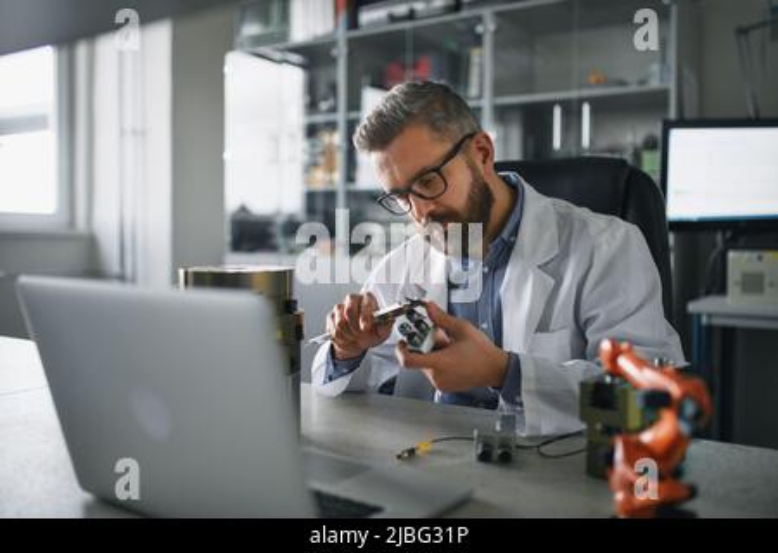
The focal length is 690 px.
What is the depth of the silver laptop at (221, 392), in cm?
53.5
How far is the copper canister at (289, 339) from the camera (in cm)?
75.8
